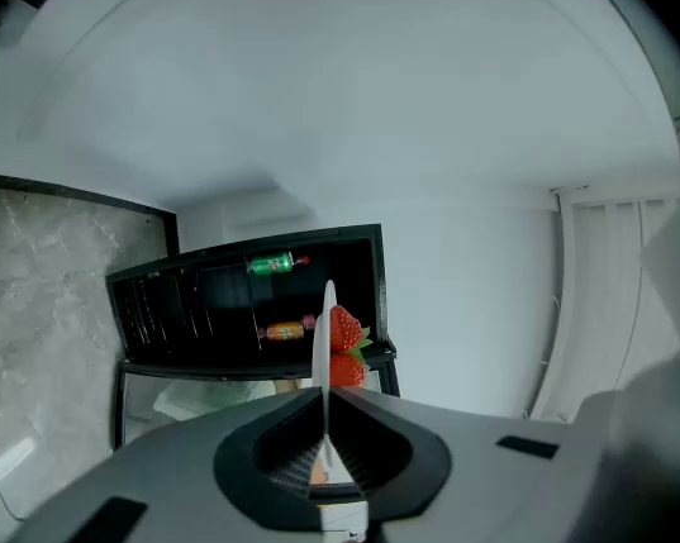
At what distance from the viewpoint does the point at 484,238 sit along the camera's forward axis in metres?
0.94

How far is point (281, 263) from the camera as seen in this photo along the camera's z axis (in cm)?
52.0

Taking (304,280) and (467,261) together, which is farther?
(467,261)

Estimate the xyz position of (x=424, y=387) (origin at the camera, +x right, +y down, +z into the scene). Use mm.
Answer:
(489, 639, 922)

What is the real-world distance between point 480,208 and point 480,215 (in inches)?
1.68

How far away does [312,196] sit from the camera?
876 mm

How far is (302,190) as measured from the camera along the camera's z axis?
2.849ft

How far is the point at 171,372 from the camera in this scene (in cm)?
43.5

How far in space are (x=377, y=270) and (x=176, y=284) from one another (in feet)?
2.54

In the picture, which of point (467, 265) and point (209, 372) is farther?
point (467, 265)

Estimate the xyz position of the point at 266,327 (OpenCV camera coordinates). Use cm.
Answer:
(-23.3, 17.7, 56.3)

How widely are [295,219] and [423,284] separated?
2.308ft

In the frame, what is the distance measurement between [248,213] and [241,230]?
96 millimetres

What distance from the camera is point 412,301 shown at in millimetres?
936

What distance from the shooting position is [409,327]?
36.86 inches

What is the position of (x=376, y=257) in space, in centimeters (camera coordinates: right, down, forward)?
(9.5, -3.7, 49.6)

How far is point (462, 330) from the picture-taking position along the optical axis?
933mm

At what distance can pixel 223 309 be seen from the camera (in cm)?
66.9

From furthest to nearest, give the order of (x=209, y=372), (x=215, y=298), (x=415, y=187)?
(x=415, y=187), (x=215, y=298), (x=209, y=372)

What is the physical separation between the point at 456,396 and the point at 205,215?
1.75 metres

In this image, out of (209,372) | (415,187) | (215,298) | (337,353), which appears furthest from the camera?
(415,187)

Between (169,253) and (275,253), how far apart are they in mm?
832
